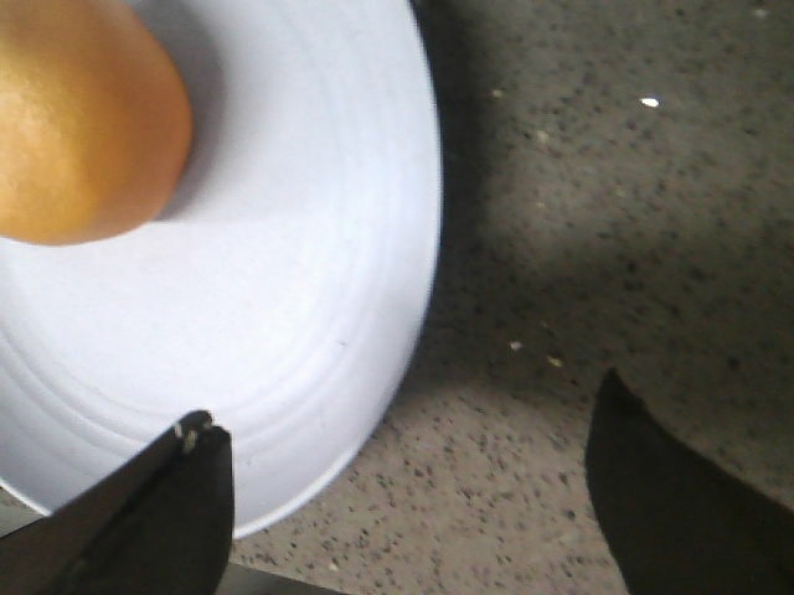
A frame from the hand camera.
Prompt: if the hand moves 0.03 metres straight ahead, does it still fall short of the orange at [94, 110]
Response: yep

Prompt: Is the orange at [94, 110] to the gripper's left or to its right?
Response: left

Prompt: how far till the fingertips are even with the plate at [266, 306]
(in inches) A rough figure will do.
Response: 3 inches

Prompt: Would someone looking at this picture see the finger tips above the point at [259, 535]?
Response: yep

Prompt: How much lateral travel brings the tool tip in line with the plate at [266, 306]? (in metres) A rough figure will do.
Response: 0.04 metres to the left

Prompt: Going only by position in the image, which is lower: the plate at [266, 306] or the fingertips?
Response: the fingertips

